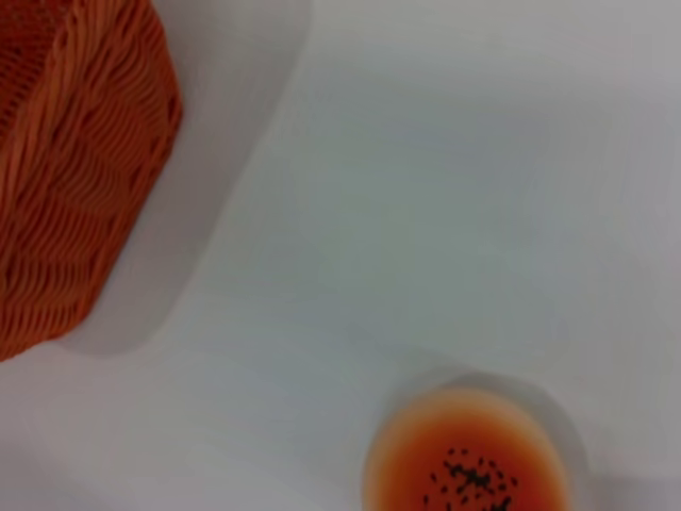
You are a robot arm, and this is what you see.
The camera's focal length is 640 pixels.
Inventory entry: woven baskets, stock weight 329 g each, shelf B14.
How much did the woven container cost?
The photo can't tell me what it cost.
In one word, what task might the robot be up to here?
Unclear
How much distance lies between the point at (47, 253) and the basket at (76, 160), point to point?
roughly 36 mm
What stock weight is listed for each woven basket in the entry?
329 g
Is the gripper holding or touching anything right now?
Nothing that can be seen
